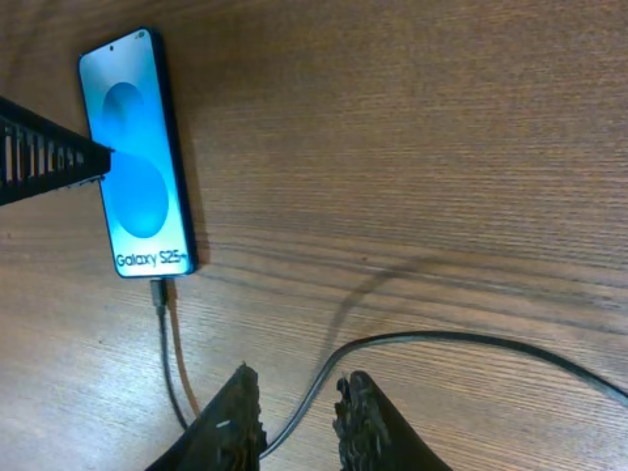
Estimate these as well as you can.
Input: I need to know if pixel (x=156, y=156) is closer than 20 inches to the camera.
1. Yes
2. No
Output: 1
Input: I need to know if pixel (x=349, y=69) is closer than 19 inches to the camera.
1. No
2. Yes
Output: 2
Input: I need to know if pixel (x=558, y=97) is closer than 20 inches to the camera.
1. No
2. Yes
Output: 2
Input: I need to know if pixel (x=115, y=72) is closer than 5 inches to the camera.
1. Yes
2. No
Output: 2
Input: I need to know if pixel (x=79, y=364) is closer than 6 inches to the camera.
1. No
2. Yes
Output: 1
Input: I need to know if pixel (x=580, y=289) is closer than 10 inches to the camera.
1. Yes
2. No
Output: 1
